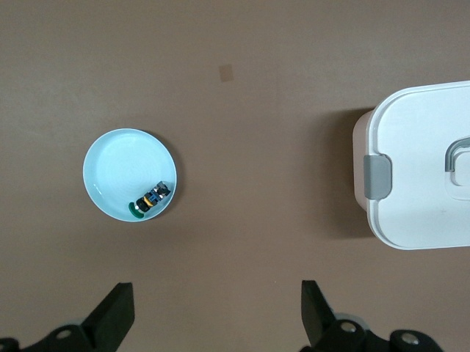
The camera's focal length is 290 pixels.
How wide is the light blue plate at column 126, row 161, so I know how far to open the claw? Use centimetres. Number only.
18.5

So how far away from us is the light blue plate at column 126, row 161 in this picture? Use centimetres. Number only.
56.3

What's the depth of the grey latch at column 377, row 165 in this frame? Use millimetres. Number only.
397

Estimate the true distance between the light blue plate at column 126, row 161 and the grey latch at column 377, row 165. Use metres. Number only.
0.449

